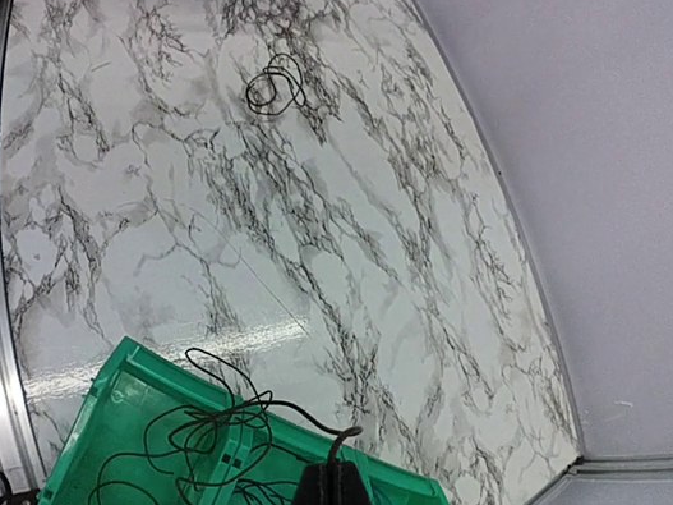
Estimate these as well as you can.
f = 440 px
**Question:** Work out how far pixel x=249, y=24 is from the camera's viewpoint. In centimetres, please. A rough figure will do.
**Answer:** About 56 centimetres.

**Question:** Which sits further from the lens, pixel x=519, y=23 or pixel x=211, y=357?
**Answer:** It would be pixel x=519, y=23.

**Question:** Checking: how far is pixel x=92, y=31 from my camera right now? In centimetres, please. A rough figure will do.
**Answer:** 44 centimetres, roughly.

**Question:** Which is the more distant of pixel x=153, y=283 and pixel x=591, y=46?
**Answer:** I'd go with pixel x=591, y=46.

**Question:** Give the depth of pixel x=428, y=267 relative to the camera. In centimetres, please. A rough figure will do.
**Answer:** The depth is 56 centimetres.

